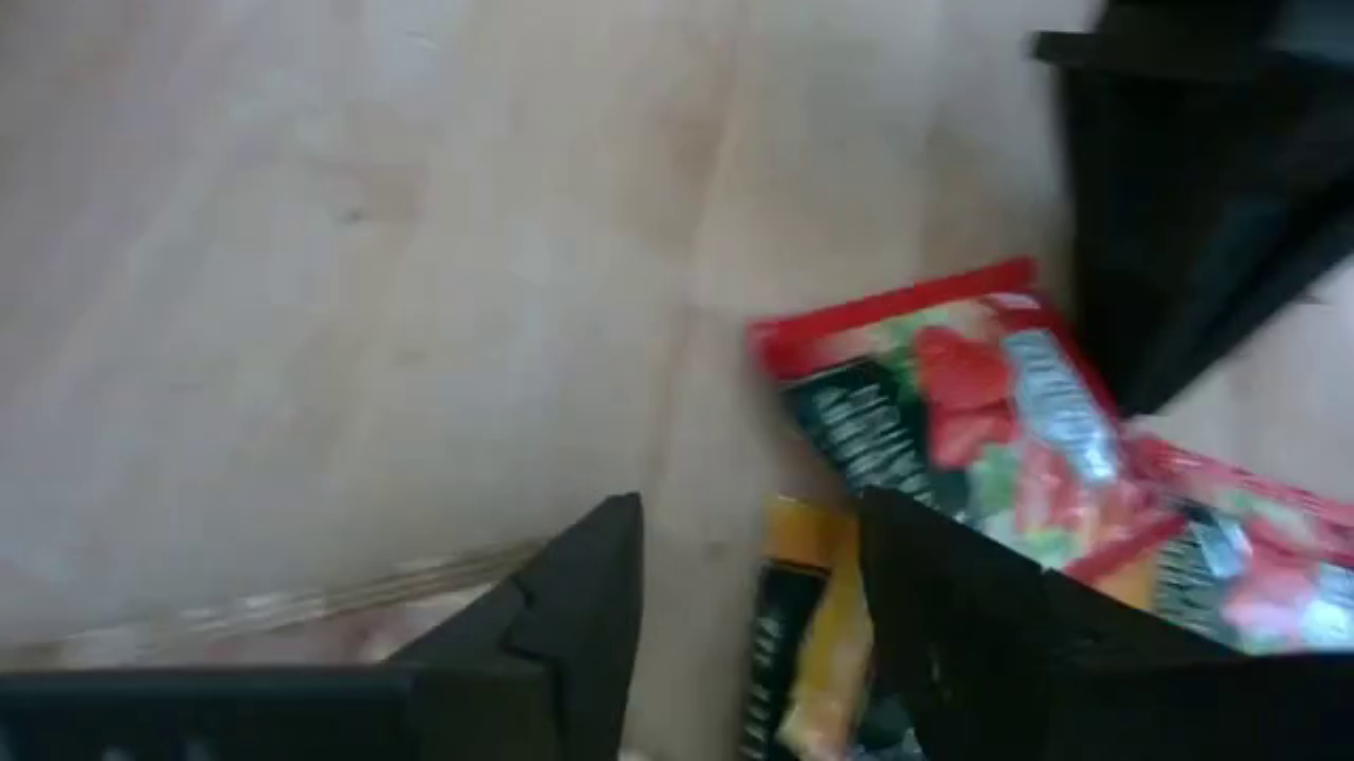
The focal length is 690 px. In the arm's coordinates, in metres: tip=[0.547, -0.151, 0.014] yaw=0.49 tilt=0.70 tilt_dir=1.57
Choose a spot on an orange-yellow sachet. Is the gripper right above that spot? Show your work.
Orange-yellow sachet: at (802, 637)
Spot straight below the gripper: (724, 511)
Gap right in the picture ≈ 0.012 m
Gap up in the picture ≈ -0.020 m
Picture right, in the arm's axes = (cos(yaw), sin(yaw)) = (cos(0.49), sin(0.49)) = (0.882, 0.471)
Picture up, in the arm's axes = (-sin(yaw), cos(yaw)) = (-0.471, 0.882)
Move = gap right × picture right + gap up × picture up = 0.012 × (0.882, 0.471) + (-0.020) × (-0.471, 0.882) = (0.020, -0.012) m
Target = tip + move = (0.547, -0.151) + (0.020, -0.012) = (0.567, -0.163) m
Distance to move = √(0.020² + (-0.012)²) = 0.023 m
Lined up (within 0.02 m)? 0.023 ≥ 0.02, so no
